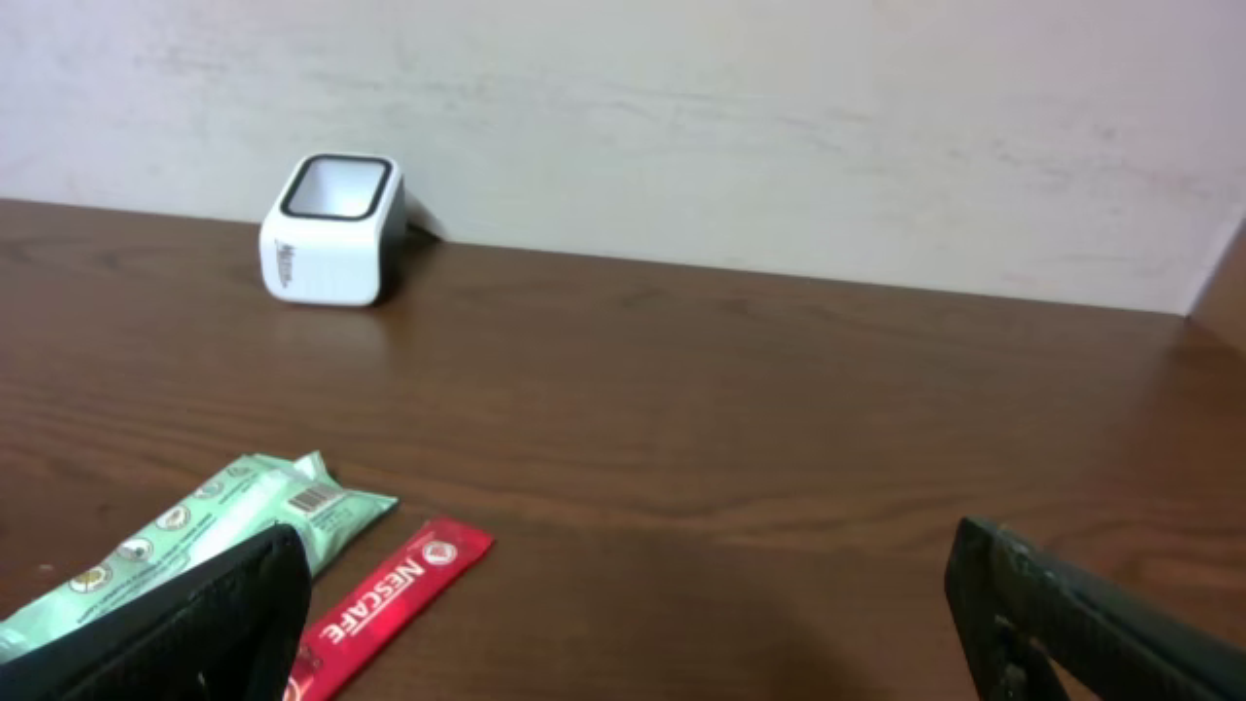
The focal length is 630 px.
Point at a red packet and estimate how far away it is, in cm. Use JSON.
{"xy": [343, 639], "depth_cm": 24.6}
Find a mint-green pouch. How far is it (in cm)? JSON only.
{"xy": [269, 489], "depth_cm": 29.1}
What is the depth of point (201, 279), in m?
0.505
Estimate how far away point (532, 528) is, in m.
0.318
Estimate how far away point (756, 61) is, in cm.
50.7
